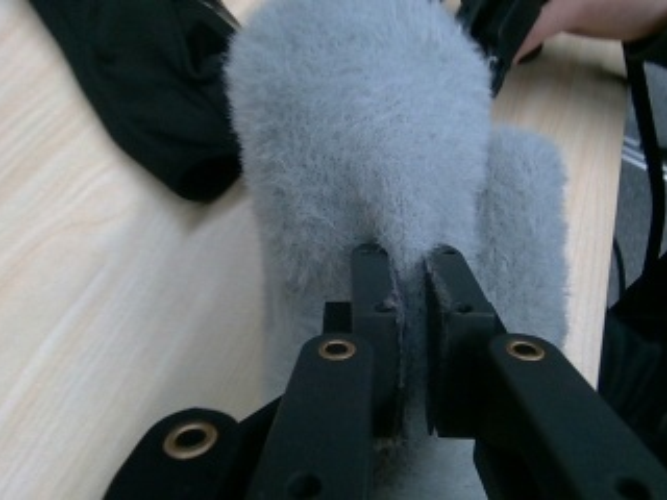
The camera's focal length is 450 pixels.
**Question:** Judge whether the point at (x=1, y=136) lies more than 0.5 m away from the camera.
**Answer:** Nope

**Question:** Estimate how far from the lens the point at (x=538, y=244) is.
**Answer:** 0.132 m

**Question:** Which object has the greater depth, the point at (x=638, y=288) or the point at (x=117, y=90)?
**Answer:** The point at (x=638, y=288)

**Question:** Could you work out the distance between the point at (x=180, y=344) and the point at (x=126, y=38)?
**Answer:** 0.162 m

**Question:** what's the real distance the point at (x=26, y=184) to the point at (x=538, y=244)
**Answer:** 0.217 m

**Question:** How far away does the point at (x=126, y=38) sit from the point where this was shot?
**Answer:** 0.240 m

**Question:** Estimate the distance between the camera and the point at (x=26, y=184).
**Answer:** 0.212 m

**Question:** i need the depth for the point at (x=180, y=344)
**Answer:** 0.191 m

